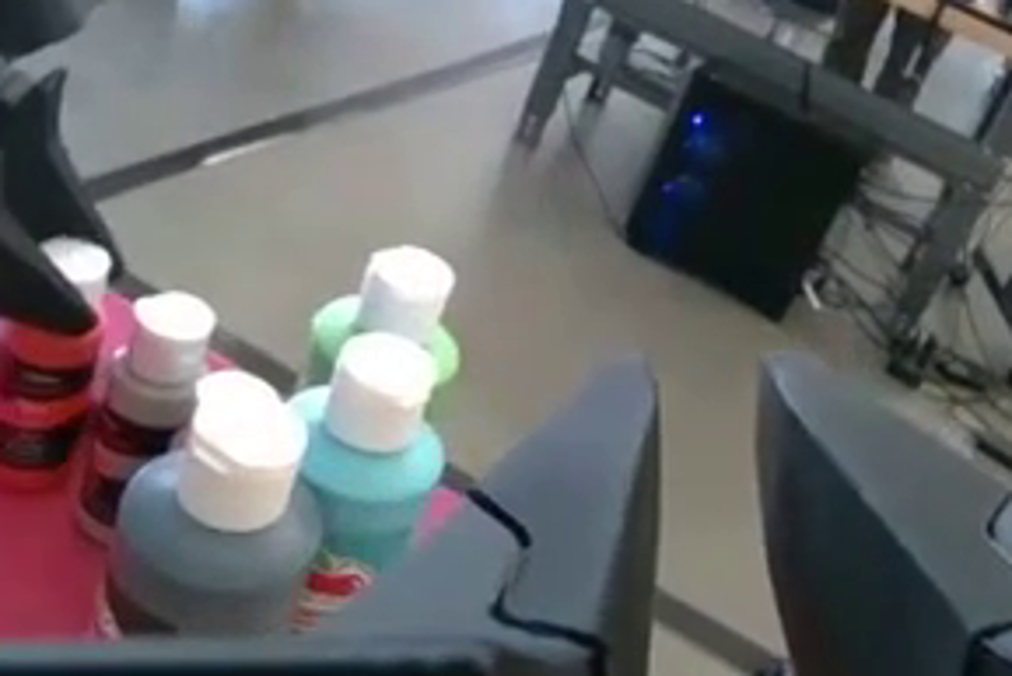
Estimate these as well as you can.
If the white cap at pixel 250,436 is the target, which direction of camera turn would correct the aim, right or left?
left
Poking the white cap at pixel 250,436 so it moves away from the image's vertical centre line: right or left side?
right
